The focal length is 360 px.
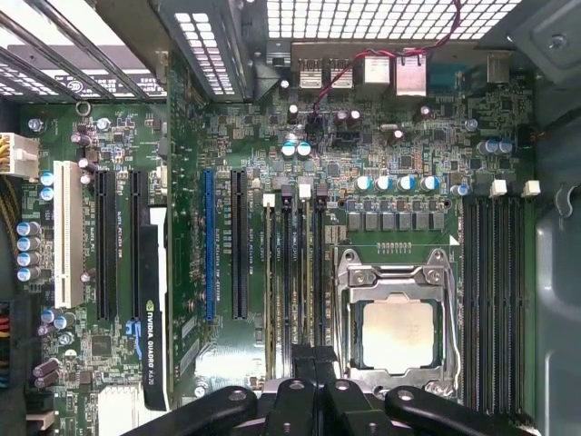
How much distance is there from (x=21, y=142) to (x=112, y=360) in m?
0.139

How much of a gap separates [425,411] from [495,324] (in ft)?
0.513

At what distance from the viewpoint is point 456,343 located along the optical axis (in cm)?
22.1

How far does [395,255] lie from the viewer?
0.736 feet

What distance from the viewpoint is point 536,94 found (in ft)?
0.736

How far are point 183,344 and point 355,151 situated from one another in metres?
0.147

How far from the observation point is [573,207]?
0.201 metres

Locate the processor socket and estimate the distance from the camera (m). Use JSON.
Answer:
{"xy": [397, 331], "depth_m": 0.217}

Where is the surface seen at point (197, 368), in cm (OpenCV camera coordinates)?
(-5.7, 9.0, 22.2)

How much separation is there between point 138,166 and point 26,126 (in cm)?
7.3

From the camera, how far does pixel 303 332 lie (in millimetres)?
221

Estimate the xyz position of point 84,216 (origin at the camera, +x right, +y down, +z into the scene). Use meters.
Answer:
(-0.125, -0.004, 0.219)

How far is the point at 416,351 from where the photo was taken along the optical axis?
21.7 centimetres

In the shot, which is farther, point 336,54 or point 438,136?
point 438,136

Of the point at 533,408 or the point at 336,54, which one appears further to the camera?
the point at 533,408

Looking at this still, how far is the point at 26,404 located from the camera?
213mm

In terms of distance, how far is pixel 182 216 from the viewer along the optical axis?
16.5 cm
